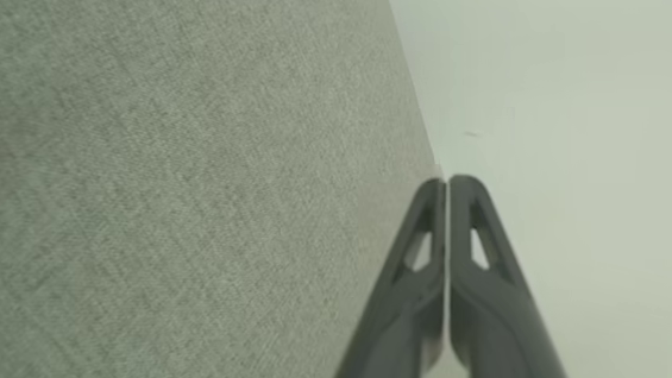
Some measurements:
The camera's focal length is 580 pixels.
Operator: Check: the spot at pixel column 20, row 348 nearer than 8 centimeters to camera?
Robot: Nope.
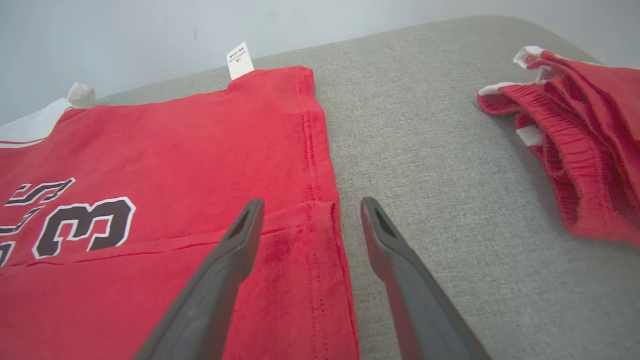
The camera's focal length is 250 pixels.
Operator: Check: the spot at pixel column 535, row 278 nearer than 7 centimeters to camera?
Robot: Nope.
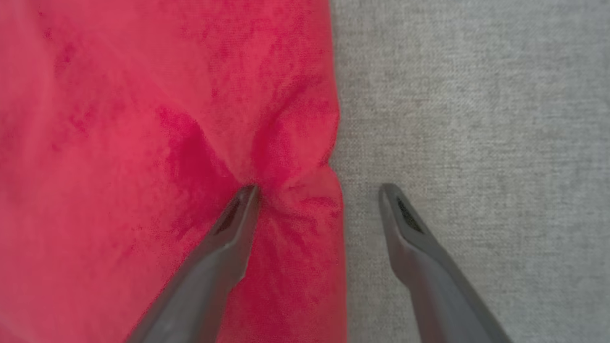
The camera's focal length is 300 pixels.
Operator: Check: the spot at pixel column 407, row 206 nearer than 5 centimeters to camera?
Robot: Nope.
